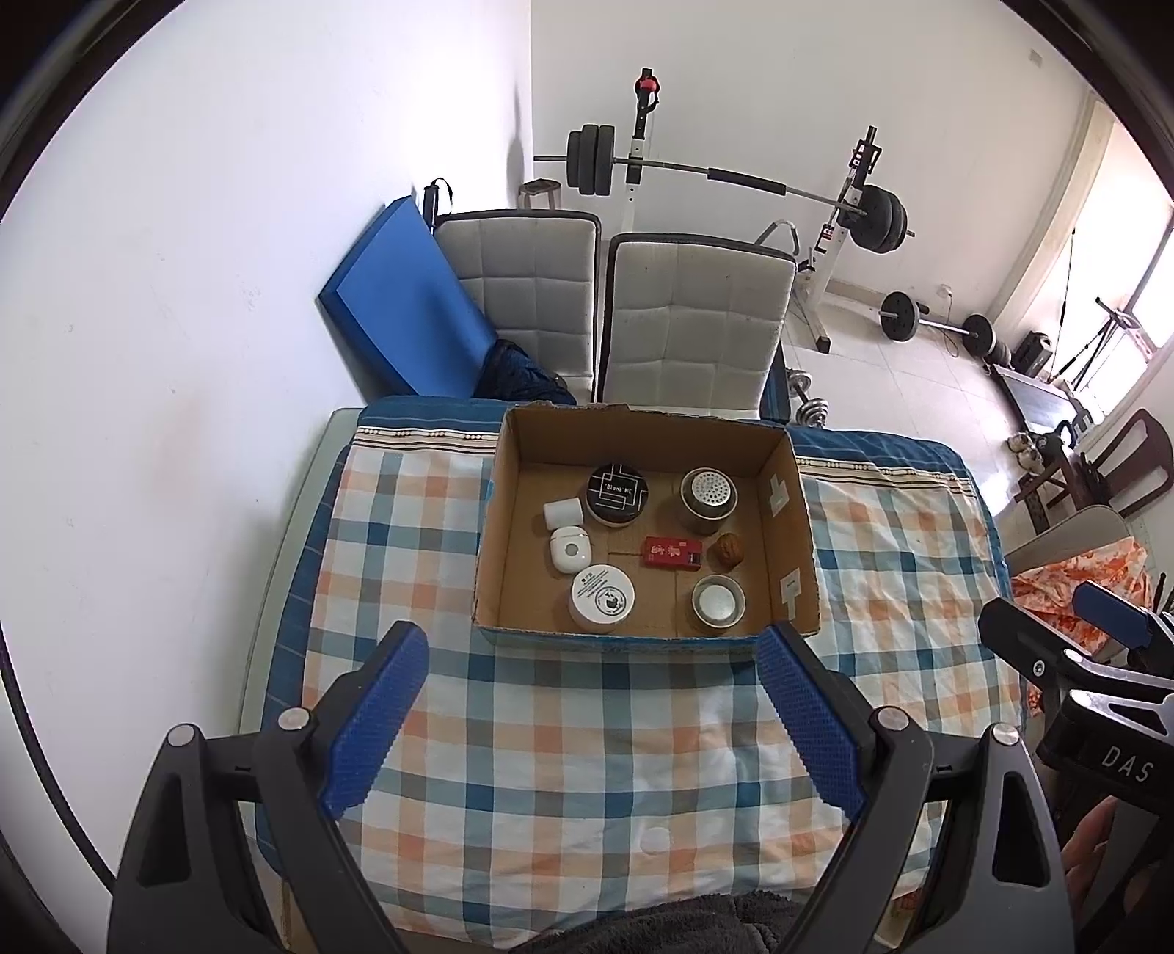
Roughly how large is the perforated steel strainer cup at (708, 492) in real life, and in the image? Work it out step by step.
Physical span ≈ 8.0 cm
Edge pixels: (708, 468), (708, 535)
Apparent span = 535 - 468 = 67 px
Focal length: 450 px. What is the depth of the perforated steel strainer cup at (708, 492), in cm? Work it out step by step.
Depth = focal length * physical span / apparent span = 450 * 8.0 / 67 = 53.7 cm
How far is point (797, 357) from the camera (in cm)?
183.7
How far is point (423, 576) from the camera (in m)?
0.51
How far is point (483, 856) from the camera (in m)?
0.35
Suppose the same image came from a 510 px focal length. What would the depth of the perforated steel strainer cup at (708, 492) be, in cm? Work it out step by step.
Depth = focal length * physical span / apparent span = 510 * 8.0 / 67 = 60.9 cm
